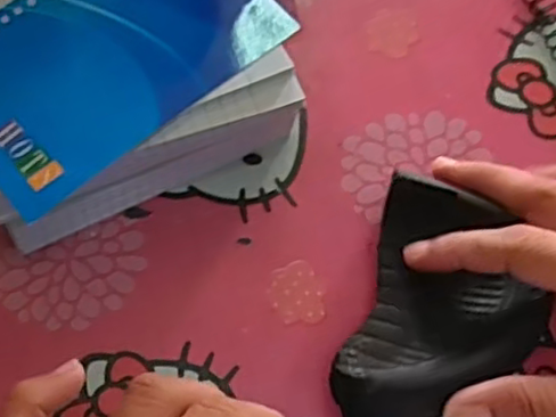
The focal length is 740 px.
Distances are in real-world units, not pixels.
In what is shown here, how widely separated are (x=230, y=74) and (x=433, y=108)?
0.382 feet

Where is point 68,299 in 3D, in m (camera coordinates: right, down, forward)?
(-0.088, 0.038, 0.304)

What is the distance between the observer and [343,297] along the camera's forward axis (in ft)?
1.05

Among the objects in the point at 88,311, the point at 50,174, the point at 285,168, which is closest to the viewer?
the point at 50,174

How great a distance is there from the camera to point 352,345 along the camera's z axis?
30.0 cm

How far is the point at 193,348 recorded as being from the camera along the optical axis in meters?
0.30

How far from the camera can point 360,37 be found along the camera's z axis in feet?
1.24

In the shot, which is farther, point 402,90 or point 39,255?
point 402,90

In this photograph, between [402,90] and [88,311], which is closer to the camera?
[88,311]

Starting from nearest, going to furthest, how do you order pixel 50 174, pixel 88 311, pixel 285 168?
pixel 50 174 < pixel 88 311 < pixel 285 168

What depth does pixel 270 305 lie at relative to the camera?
317 millimetres

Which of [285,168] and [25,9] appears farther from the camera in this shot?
[285,168]

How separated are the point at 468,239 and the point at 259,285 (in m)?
0.09

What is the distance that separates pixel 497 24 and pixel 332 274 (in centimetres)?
15.3

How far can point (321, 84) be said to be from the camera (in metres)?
0.36

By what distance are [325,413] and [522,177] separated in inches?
4.64

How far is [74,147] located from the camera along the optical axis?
0.886 ft

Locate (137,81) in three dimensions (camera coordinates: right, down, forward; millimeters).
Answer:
(-54, -48, 284)

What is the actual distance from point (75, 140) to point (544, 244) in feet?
0.55

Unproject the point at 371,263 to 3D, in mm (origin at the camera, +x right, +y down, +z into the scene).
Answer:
(39, 24, 327)

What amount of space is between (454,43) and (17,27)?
205mm

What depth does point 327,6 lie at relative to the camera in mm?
382

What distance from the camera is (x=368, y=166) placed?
34.9cm
